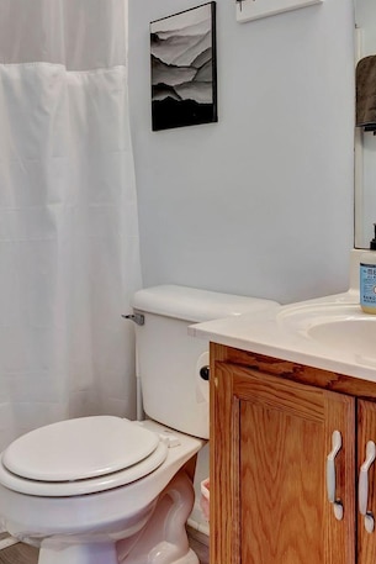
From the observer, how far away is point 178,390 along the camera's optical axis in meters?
1.76

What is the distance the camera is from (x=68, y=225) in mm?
1965

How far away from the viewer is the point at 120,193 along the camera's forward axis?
200 cm

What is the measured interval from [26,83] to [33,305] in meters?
0.69

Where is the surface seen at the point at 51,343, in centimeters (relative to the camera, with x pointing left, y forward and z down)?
(44, 194, 19)

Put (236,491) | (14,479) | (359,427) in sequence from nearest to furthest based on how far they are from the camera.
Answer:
(359,427)
(236,491)
(14,479)

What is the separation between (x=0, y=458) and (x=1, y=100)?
1025 mm

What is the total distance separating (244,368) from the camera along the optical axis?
3.64 feet

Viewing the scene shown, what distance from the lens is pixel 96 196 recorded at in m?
2.02

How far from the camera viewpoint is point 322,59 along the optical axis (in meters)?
1.49

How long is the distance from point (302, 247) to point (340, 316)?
36cm

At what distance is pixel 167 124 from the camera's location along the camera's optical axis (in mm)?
1909

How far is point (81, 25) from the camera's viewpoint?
192 centimetres

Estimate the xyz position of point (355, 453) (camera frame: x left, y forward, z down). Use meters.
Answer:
(-0.25, 0.96, 0.26)

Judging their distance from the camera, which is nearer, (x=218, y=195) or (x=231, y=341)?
(x=231, y=341)

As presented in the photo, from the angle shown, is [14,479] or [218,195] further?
[218,195]

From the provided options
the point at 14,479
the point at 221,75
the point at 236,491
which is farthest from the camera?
the point at 221,75

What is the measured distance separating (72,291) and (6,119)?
60 cm

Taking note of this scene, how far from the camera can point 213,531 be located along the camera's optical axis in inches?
47.2

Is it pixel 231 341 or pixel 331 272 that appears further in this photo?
pixel 331 272

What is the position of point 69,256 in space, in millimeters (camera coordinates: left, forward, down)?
(391, 1989, -89)

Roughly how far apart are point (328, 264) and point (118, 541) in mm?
945

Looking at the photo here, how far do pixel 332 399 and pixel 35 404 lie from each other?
1222mm
